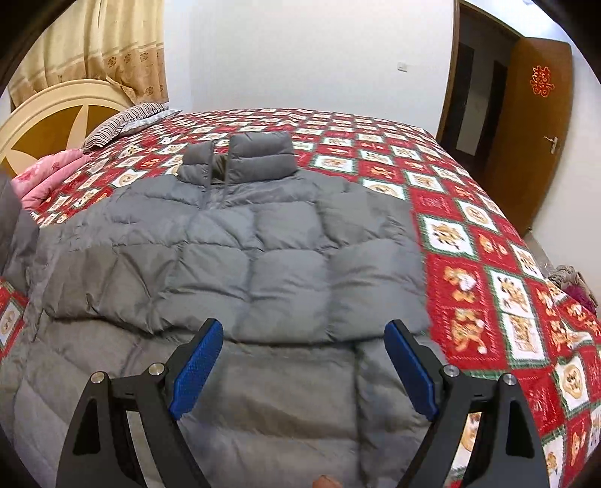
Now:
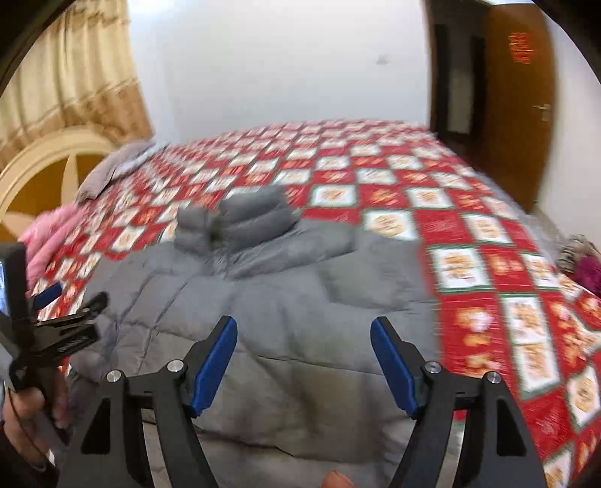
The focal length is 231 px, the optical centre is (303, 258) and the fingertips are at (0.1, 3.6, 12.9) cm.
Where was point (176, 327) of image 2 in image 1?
[160, 238]
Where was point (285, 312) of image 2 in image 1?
[274, 232]
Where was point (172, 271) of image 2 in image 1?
[168, 195]
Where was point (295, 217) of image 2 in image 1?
[296, 167]
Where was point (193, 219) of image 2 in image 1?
[199, 152]
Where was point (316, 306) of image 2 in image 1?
[306, 232]
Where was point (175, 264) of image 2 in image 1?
[173, 191]
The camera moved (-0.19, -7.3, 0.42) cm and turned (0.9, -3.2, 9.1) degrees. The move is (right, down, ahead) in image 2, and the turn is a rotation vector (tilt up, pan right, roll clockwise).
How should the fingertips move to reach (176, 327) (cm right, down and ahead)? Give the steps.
Same point in image 1: (160, 238)
Lens distortion: too large to triangulate
Depth by eye ~ 22.3 cm
Right of the camera ~ -14.2 cm
Down from the camera ~ 7.8 cm
From the fingertips = (right, down, depth) - fingertips = (-14.2, 7.8, 22.3) - (0.1, 3.6, 12.9) = (-14.3, 4.2, 9.4) cm
Between the fingers? no
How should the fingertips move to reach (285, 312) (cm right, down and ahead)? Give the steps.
Same point in image 1: (274, 232)
Lens distortion: small
With the camera's turn undone = (274, 232) rotated by (-0.9, 3.2, -9.1) degrees = (284, 240)
Disparity in y = 240 - 312 = -72 px
Pixels from centre = 240 - 258 = -18 px
Depth = (focal length * move down - pixels from centre * move ahead) / disparity = (231 * (-7.3) - (-18) * 0.42) / (-72) = (-1686.3 - (-7.56)) / (-72) = -1678.74 / (-72) = 23.3 cm
Right of the camera ~ -1.8 cm
Down from the camera ~ 5.6 cm
From the fingertips = (right, down, depth) - fingertips = (-1.8, 5.6, 23.3) - (0.1, 3.6, 12.9) = (-1.9, 2.0, 10.4) cm
Between the fingers? no
